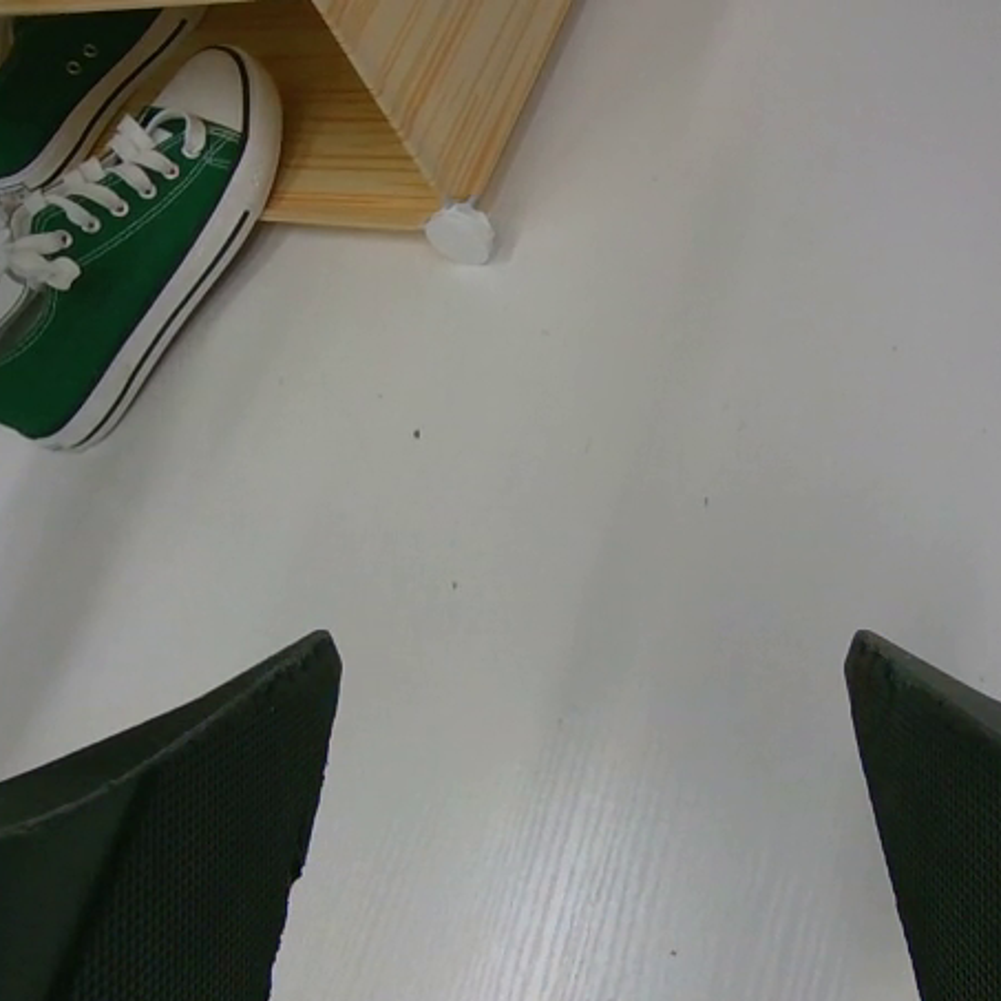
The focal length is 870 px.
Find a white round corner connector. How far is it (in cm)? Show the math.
Location: (458, 230)
Opposite edges: (440, 212), (489, 260)
Span in pixels = sqrt((489 - 440)^2 + (260 - 212)^2) = 69 px
Physical span: about 3.4 cm
Distance = focal length * physical span / span in pixels = 870 * 3.4 / 69 = 42.9 cm
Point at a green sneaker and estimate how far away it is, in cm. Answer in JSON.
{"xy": [113, 253], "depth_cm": 46.8}
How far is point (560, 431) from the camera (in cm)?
40.7
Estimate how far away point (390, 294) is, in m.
0.477
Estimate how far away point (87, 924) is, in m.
0.076
